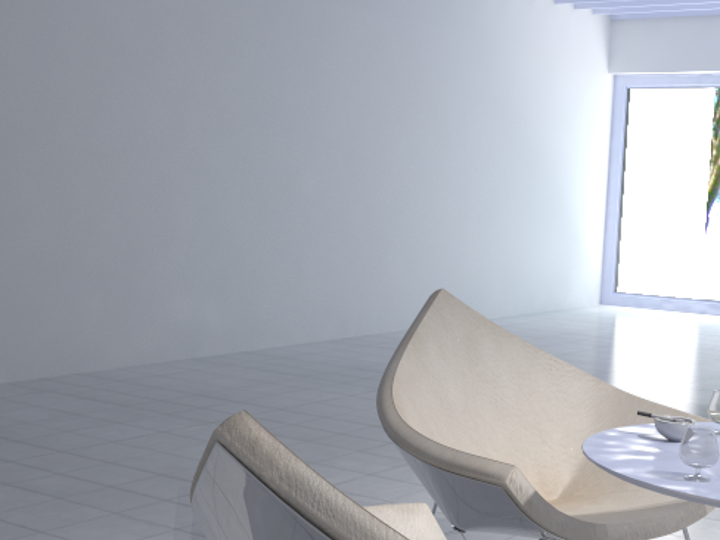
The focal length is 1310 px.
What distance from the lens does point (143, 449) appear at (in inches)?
190

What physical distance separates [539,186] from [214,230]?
12.9 feet

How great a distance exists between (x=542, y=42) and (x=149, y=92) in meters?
4.45

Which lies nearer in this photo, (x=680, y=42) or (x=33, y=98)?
(x=33, y=98)

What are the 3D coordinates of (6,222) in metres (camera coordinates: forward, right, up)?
(6.09, -1.66, 0.23)

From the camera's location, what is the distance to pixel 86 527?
3.74m

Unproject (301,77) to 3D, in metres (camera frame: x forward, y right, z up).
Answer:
(7.89, -0.35, 1.15)

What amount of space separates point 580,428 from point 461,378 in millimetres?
350

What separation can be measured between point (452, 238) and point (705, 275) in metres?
4.29

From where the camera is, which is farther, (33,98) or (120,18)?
(120,18)

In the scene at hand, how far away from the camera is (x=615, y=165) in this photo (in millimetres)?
11567

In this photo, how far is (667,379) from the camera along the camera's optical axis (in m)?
7.25

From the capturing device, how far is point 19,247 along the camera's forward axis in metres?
6.17

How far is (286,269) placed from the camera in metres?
7.91

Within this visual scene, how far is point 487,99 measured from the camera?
9.76 metres

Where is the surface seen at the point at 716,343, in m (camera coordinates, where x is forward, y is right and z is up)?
(9.11, 2.43, -0.50)

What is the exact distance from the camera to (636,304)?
37.7 ft

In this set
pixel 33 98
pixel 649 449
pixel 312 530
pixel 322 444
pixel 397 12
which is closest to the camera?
pixel 312 530

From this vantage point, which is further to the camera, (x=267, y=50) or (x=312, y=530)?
(x=267, y=50)

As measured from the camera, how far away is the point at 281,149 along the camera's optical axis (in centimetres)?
777

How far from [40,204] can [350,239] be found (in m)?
2.64

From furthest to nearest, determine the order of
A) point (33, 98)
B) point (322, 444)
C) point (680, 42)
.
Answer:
point (680, 42), point (33, 98), point (322, 444)

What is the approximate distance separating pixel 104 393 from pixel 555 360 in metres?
3.04
